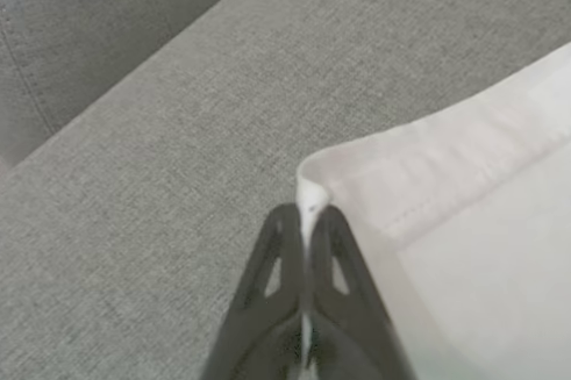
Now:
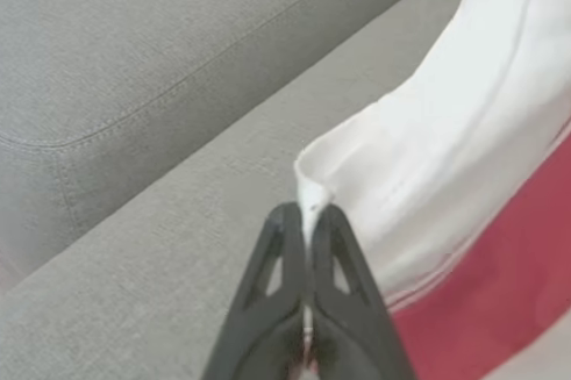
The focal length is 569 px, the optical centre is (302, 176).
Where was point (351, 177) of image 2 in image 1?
moved
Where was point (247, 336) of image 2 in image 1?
on the gripper
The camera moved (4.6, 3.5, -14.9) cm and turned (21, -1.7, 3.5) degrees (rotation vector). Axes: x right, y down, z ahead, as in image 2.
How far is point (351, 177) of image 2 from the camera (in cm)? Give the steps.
In image 1: it moved, so can't triangulate
Estimated depth ≈ 13.0 cm
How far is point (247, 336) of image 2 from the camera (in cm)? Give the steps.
In image 1: it moves with the camera, so can't triangulate
Estimated depth ≈ 7.6 cm
